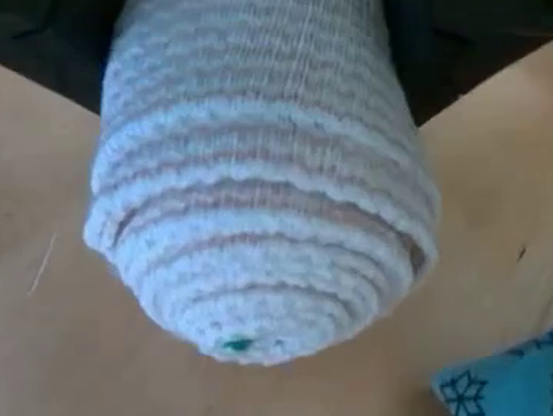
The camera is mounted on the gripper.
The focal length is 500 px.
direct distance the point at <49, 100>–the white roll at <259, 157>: 0.083 meters.
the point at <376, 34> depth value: 0.074 meters.
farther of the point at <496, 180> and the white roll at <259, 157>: The point at <496, 180>.
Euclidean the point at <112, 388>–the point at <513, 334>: 0.083 meters.
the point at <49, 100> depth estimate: 0.126 meters.
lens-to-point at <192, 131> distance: 0.065 meters.
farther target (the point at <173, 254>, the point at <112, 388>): The point at <112, 388>.
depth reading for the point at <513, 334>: 0.103 meters.
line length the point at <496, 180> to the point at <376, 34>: 0.070 meters.
